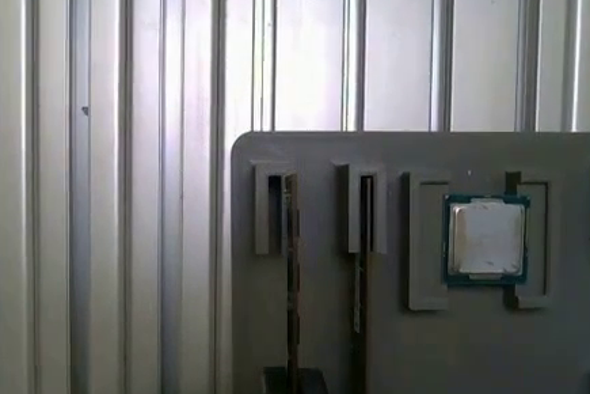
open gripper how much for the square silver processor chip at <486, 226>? 3.2 centimetres
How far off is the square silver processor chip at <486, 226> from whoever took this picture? 21.8 centimetres
